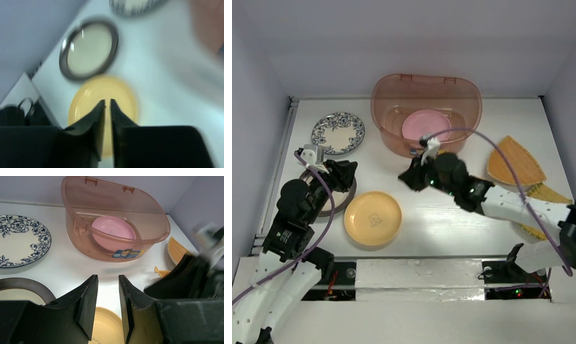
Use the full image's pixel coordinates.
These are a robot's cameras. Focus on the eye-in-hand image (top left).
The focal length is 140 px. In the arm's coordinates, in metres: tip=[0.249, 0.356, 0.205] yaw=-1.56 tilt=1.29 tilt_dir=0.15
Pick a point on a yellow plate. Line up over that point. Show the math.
Yellow plate: at (84, 101)
Where the gripper would land: (149, 121)
Gap right in the picture ≈ -0.171 m
Gap up in the picture ≈ 0.066 m
Picture right, in the arm's axes = (cos(yaw), sin(yaw)) = (cos(-1.56), sin(-1.56)) = (0.011, -1.000)
Picture up, in the arm's axes = (-sin(yaw), cos(yaw)) = (1.000, 0.011)
Move = gap right × picture right + gap up × picture up = -0.171 × (0.011, -1.000) + 0.066 × (1.000, 0.011) = (0.064, 0.172) m
Target = tip + move = (0.249, 0.356) + (0.064, 0.172) = (0.313, 0.528) m
Distance to move = √(0.064² + 0.172²) = 0.184 m
Lined up before moving (within 0.02 m)? 0.184 ≥ 0.02, so no
